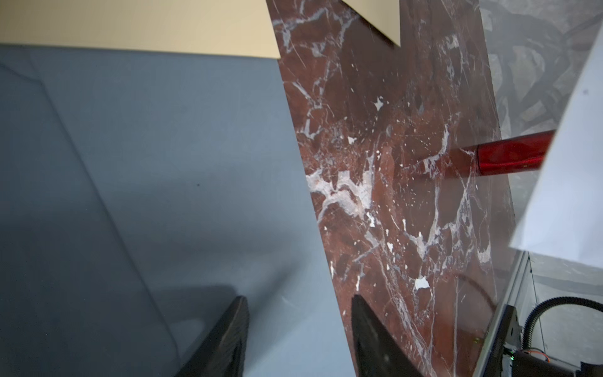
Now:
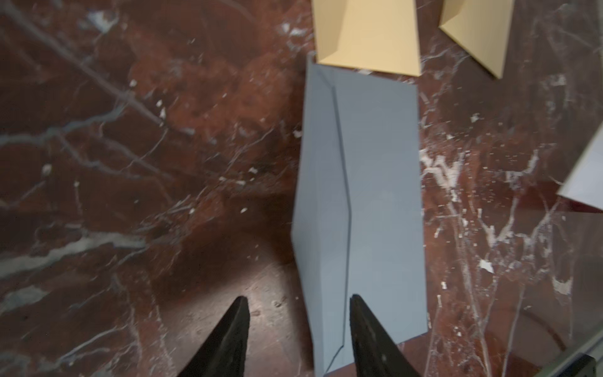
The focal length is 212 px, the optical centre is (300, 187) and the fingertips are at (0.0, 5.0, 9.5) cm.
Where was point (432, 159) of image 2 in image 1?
[332, 182]
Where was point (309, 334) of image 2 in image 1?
out of view
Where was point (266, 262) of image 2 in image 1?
out of view
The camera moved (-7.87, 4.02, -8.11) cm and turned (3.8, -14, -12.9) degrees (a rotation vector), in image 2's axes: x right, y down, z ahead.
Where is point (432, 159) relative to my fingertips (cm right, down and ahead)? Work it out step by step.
Match in image 1: (332, 182)
Lens distortion: small
Without the rotation = (332, 182) rotated by (-3.8, 14, 12.9) degrees = (387, 210)
Disparity in y = 210 − 159 = 51 px
Pixels from centre = 210 − 187 = 23 px
Depth = (focal length × move down − pixels from centre × move ahead) / disparity = (212 × 4.02 − 23 × (-8.11)) / 51 = (852.24 − (-186.53)) / 51 = 1038.77 / 51 = 20.4 cm
Right of the camera ≈ 12.8 cm
Down from the camera ≈ -2.5 cm
Offset = (right, down, depth) − fingertips = (12.8, -2.5, 20.4) − (0.0, 5.0, 9.5) = (12.8, -7.5, 10.9) cm
Between the fingers? no
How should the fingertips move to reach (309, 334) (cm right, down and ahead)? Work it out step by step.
Match in image 1: out of view, so can't triangulate
Depth by eye ≈ 15.6 cm
Right of the camera ≈ 0.7 cm
Down from the camera ≈ 10.2 cm
Offset = (right, down, depth) − fingertips = (0.7, 10.2, 15.6) − (0.0, 5.0, 9.5) = (0.7, 5.2, 6.1) cm
Between the fingers? no
